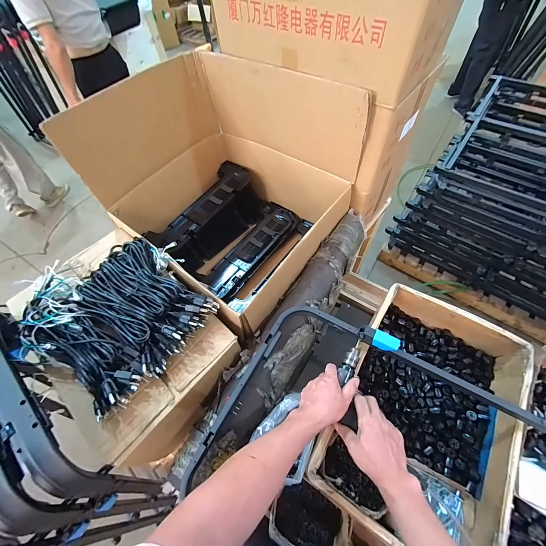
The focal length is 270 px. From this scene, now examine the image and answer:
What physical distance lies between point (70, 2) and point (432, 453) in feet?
7.159

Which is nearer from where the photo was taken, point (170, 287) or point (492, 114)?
point (170, 287)

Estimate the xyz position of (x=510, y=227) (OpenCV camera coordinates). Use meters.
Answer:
(1.021, -0.197, 1.151)

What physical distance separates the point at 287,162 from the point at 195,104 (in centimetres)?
35.5

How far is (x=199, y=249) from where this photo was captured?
0.969m

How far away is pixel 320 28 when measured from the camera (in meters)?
0.579

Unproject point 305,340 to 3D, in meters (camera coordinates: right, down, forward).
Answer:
(0.082, 0.171, 0.678)

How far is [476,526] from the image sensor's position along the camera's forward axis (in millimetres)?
532

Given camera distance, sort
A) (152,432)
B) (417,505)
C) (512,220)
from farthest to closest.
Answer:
(512,220), (152,432), (417,505)

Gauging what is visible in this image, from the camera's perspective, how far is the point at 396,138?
0.738 meters

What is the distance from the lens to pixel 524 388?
23.31 inches

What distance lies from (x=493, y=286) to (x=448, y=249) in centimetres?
28.9

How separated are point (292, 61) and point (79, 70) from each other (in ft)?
4.605

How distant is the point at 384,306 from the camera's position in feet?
2.297

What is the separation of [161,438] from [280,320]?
14.93 inches

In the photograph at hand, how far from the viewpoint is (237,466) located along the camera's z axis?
0.407m

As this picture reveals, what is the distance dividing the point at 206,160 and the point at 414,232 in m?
1.257

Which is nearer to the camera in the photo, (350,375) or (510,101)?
(350,375)

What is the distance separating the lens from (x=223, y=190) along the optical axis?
1007mm

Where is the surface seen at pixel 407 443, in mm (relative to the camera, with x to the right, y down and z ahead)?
(325, 412, 646)

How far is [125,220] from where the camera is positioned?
0.880 m

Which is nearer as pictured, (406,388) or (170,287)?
(170,287)

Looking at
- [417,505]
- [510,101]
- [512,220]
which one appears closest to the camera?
[417,505]
